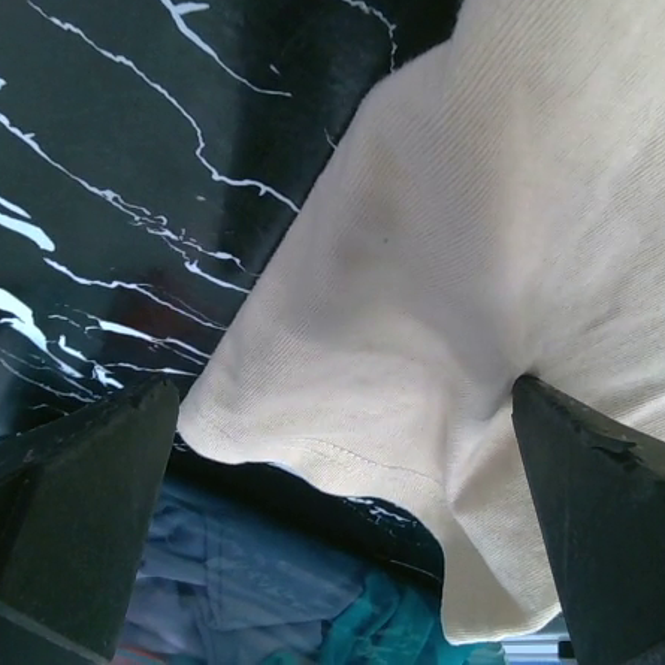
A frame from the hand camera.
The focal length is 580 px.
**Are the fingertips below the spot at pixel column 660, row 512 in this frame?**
No.

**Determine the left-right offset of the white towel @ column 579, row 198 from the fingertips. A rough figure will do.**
The off-center distance of the white towel @ column 579, row 198 from the gripper centerline is 4 centimetres right.

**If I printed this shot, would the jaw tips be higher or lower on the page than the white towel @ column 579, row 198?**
In the shot, the jaw tips appear lower than the white towel @ column 579, row 198.

